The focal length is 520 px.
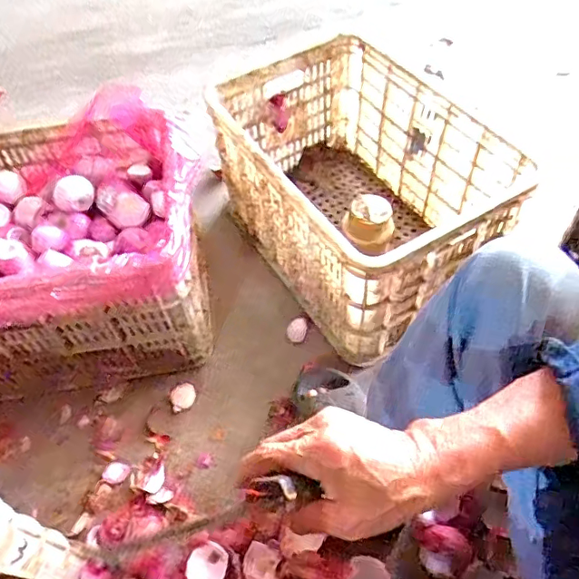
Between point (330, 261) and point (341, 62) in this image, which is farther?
point (341, 62)

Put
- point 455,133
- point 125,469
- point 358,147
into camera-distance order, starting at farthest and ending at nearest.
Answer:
point 358,147, point 455,133, point 125,469

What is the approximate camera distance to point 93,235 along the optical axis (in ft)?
2.777

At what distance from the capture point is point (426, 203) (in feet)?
3.486

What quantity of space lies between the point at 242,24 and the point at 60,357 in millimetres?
1299

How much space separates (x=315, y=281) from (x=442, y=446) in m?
0.558

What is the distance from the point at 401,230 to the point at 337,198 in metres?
0.169

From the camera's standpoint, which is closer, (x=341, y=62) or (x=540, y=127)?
(x=540, y=127)

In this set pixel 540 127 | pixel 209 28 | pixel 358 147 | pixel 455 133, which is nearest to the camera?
pixel 540 127

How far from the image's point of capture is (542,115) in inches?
27.11

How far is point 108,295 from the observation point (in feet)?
2.439

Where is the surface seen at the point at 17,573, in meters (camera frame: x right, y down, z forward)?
(-0.297, 0.309, 0.564)

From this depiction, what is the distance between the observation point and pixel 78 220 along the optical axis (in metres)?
0.867

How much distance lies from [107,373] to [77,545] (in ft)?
0.894

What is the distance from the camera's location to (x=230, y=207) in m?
1.093

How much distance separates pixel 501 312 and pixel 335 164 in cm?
82.2

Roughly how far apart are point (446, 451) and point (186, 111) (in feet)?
4.258

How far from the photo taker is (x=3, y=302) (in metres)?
0.700

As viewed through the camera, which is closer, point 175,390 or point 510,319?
point 510,319

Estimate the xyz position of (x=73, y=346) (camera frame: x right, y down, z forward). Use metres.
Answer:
(-0.348, 0.092, 0.836)

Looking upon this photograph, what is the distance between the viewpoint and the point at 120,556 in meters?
0.734

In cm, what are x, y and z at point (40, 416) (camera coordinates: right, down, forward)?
(-43.1, 21.9, 89.4)

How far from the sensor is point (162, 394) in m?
0.900
